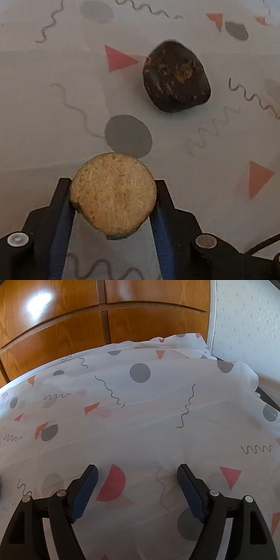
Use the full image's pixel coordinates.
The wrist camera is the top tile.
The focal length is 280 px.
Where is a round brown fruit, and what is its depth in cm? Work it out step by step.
Pixel: (113, 197)
Endpoints: (85, 162), (144, 221)
Size in the image = sqrt((144 - 85)^2 + (221 - 162)^2) = 83 px
True size ≈ 3.3 cm
Depth = focal length * true size / size in the image = 280 * 3.3 / 83 = 11.1 cm
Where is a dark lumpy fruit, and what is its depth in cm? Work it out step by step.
Pixel: (176, 81)
Endpoints: (161, 43), (186, 109)
Size in the image = sqrt((186 - 161)^2 + (109 - 43)^2) = 71 px
True size ≈ 4.7 cm
Depth = focal length * true size / size in the image = 280 * 4.7 / 71 = 18.5 cm
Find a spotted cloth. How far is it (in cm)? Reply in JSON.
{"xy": [4, 79], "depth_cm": 17.0}
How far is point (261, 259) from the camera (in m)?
0.07
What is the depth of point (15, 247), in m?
0.07
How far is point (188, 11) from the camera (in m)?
0.26
